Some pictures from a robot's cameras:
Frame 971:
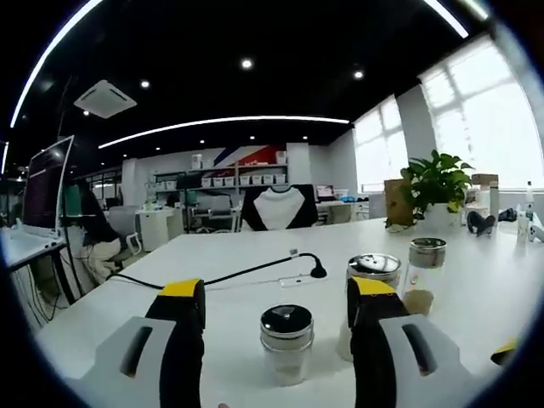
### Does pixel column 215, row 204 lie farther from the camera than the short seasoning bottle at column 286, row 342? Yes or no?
yes

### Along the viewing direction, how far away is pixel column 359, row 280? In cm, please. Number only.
8

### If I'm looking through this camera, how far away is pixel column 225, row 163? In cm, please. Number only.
510

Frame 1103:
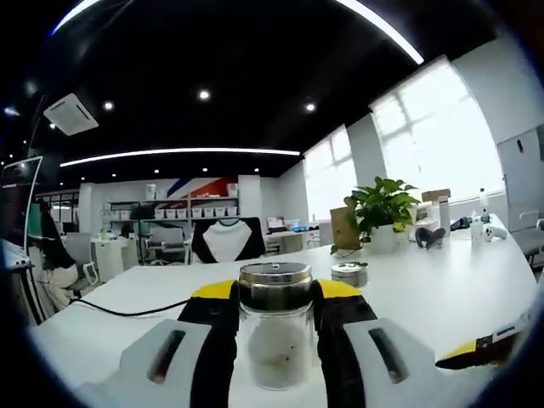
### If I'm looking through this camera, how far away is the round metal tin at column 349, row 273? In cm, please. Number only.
20

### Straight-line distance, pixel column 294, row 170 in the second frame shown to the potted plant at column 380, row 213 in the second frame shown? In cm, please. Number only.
429

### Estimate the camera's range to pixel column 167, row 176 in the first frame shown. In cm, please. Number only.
445

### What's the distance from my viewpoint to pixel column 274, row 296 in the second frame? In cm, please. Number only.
8

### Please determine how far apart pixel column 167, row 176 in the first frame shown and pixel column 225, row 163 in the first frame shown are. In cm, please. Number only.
180

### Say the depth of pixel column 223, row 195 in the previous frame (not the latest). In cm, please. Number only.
450

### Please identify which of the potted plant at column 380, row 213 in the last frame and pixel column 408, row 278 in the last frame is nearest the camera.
pixel column 408, row 278 in the last frame

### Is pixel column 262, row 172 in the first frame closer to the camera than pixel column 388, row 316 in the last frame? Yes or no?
no

